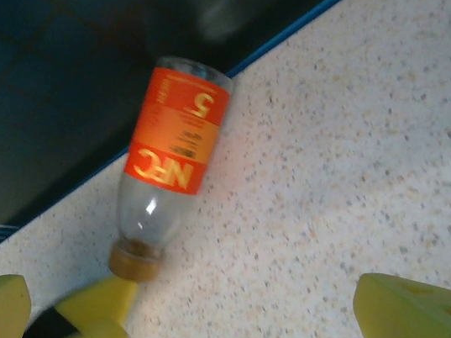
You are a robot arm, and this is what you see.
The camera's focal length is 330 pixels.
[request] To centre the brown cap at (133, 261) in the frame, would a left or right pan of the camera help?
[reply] left
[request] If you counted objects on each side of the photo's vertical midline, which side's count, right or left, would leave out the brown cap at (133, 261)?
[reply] right
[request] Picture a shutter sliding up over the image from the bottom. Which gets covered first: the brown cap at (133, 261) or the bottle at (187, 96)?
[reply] the brown cap
